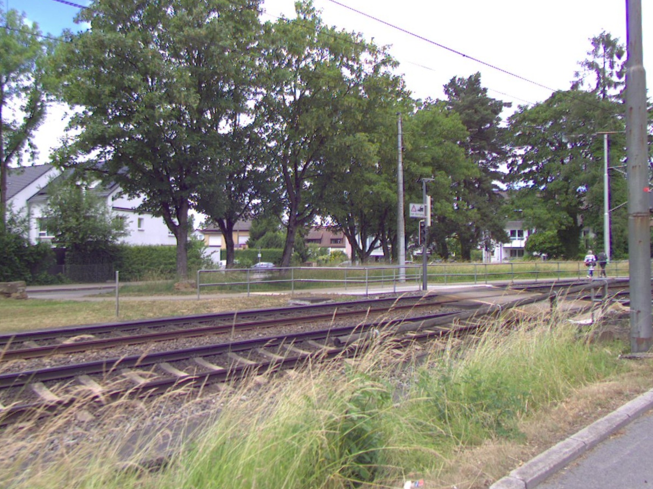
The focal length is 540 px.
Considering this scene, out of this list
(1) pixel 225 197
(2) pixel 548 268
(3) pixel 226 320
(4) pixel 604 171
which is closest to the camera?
(3) pixel 226 320

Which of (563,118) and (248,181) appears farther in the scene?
(563,118)

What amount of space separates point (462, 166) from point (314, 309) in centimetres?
3005

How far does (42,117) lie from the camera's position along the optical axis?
38.0 meters

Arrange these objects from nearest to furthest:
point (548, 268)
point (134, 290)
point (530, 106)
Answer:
point (134, 290) < point (548, 268) < point (530, 106)

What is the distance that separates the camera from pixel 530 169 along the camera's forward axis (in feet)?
183

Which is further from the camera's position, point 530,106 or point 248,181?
point 530,106

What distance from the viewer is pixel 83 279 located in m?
34.2

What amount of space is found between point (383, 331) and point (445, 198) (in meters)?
33.5

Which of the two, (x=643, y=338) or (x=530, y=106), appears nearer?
(x=643, y=338)

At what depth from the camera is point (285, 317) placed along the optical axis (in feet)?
41.5

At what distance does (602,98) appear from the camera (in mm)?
48749

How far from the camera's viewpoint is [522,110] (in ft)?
172

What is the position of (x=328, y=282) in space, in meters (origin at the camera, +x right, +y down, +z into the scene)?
(0.02, 1.66, 25.16)

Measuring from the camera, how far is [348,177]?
26368 mm

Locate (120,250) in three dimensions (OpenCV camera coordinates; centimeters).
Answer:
(-1511, 40, 3796)

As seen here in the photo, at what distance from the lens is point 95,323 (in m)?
12.4

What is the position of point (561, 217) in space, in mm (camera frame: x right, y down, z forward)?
(18780, -2123, 47314)

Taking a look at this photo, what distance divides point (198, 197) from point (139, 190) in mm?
2662

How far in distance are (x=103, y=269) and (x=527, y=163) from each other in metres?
38.8

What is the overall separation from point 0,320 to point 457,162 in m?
35.8

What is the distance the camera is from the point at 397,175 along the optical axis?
30596mm

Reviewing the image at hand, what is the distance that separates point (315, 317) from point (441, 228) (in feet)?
129
